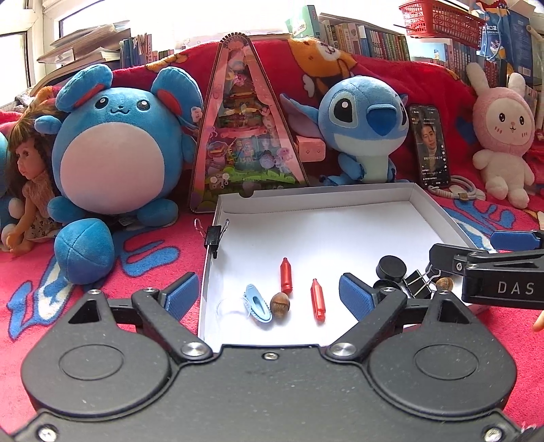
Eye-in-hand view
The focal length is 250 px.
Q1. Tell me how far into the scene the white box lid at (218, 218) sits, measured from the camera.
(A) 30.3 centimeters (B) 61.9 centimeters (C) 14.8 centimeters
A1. A

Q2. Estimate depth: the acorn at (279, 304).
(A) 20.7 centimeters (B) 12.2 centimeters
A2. A

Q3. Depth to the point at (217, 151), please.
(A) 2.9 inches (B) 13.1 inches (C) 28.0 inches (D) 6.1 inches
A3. B

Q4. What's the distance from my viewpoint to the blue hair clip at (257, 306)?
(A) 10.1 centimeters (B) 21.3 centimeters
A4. B

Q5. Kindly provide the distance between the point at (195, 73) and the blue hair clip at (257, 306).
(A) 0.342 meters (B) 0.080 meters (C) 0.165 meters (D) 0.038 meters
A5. A

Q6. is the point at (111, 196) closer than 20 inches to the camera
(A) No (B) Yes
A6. B

